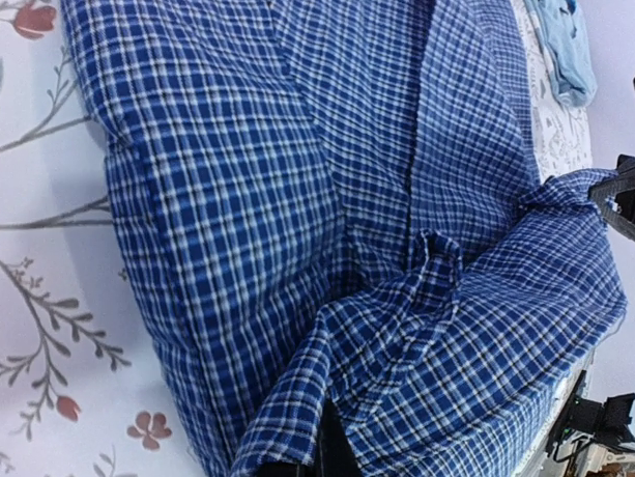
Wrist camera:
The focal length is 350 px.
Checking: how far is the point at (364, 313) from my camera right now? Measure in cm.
11.4 cm
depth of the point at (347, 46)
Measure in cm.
13.5 cm
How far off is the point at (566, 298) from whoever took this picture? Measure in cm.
13.3 cm
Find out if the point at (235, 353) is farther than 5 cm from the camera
yes
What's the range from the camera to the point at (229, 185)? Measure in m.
0.099 m
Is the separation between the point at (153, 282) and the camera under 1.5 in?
no
